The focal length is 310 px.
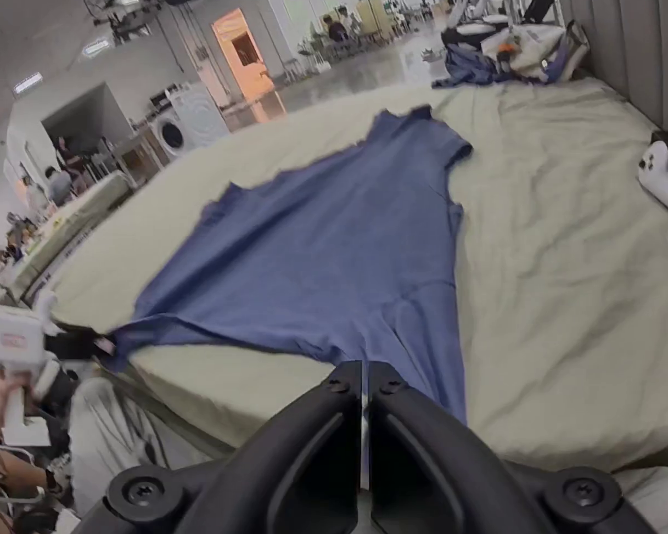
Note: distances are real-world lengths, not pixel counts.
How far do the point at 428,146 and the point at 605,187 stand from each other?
0.33m

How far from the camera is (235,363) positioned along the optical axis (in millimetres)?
344

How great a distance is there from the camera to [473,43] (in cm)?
293.1

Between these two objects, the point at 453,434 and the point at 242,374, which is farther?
the point at 242,374

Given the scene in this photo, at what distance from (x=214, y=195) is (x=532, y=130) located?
2.538 ft

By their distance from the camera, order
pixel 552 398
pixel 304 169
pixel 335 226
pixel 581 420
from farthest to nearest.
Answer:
1. pixel 304 169
2. pixel 335 226
3. pixel 552 398
4. pixel 581 420

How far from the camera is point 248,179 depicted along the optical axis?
787mm

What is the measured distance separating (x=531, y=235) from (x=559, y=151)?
0.701 feet

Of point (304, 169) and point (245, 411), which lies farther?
point (304, 169)

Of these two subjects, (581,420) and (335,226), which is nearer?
(581,420)

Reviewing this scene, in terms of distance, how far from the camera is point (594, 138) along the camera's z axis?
1.208 feet

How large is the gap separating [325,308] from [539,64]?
2.798ft

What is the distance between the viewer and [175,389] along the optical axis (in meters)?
0.36

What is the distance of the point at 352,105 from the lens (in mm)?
988

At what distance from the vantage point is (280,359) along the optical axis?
32.4 cm

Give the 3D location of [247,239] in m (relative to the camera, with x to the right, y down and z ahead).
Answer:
(-0.149, -0.045, 0.527)

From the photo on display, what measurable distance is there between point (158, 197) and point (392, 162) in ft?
3.20

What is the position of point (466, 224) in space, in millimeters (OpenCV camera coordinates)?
(165, -52, 363)

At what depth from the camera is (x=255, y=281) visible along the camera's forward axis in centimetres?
44.0

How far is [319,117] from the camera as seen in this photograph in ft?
3.34

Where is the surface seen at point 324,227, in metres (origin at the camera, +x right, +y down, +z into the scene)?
(-0.015, -0.060, 0.476)

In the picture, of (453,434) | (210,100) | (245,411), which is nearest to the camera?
(453,434)

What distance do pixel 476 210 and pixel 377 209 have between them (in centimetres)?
14.8
